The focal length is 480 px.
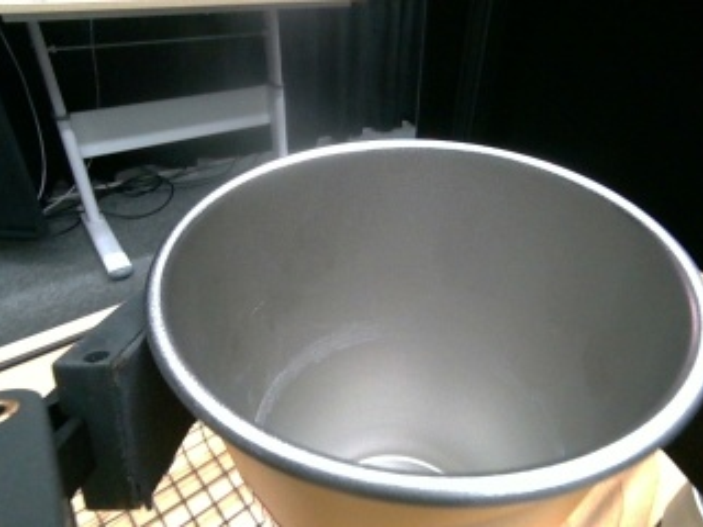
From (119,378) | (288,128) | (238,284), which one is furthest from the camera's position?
(288,128)

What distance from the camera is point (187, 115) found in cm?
167.9

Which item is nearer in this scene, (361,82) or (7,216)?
(7,216)

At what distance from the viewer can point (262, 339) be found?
10.3 cm

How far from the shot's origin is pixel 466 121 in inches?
57.86

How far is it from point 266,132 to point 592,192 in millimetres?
2230

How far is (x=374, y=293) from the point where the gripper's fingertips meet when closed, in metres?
0.012

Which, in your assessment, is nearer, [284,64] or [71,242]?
[71,242]

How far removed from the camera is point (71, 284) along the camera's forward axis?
1422 millimetres

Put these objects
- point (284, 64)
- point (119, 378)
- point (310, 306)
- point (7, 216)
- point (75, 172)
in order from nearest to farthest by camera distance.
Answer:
point (119, 378)
point (310, 306)
point (7, 216)
point (75, 172)
point (284, 64)

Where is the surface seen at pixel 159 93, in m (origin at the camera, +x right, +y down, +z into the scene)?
(-0.723, -0.641, 1.797)

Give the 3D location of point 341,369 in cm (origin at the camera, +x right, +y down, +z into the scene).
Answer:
(-0.3, 2.9, 13.1)

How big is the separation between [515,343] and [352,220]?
4.8 cm

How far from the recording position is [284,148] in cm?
188.7

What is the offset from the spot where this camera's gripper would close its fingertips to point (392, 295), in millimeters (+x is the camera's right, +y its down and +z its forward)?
(-1, 1, 12)

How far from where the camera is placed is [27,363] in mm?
346

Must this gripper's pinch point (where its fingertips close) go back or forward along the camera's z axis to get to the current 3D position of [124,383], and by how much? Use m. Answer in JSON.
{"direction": "back", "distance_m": 0.048}

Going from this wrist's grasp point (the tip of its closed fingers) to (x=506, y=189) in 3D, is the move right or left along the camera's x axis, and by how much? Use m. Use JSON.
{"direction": "right", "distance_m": 0.021}

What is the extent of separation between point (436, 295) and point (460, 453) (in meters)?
0.047

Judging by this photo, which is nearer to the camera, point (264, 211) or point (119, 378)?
point (119, 378)

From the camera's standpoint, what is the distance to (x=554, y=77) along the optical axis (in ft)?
4.113

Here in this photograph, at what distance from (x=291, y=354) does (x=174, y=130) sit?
1741 millimetres

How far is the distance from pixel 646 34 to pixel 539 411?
3.977ft

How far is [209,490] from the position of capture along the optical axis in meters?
0.274

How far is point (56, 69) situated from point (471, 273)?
188.7cm

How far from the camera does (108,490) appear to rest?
7.0 cm

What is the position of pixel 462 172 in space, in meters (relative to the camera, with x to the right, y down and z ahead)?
(0.024, -0.020, 0.104)
